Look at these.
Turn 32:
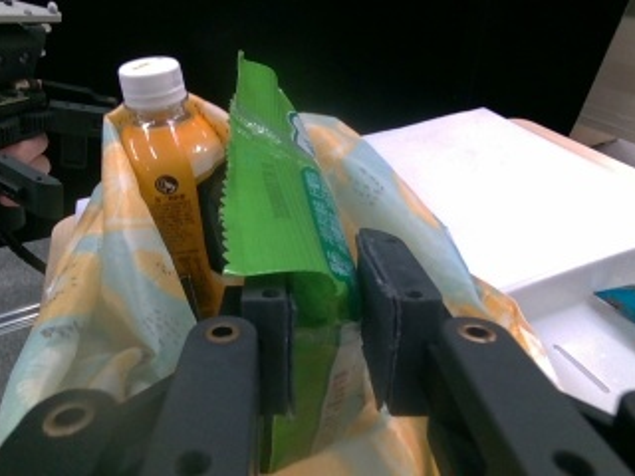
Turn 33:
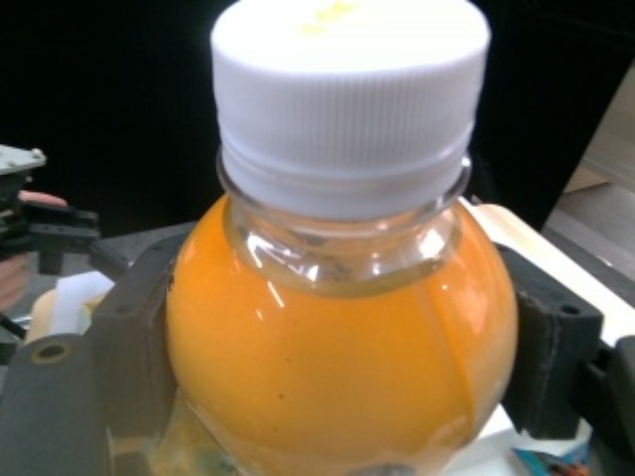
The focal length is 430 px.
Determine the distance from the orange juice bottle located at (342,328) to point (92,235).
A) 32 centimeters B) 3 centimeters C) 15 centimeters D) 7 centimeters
A
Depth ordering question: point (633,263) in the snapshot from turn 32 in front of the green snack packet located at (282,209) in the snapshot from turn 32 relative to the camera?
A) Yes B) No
B
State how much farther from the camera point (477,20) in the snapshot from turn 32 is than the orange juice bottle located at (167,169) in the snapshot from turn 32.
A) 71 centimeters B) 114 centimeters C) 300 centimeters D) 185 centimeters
B
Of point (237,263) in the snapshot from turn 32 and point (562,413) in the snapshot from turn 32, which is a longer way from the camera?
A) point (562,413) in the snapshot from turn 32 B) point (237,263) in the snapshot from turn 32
B
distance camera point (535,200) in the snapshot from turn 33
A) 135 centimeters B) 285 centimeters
A
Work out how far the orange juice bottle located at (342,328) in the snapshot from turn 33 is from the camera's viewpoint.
6 centimeters
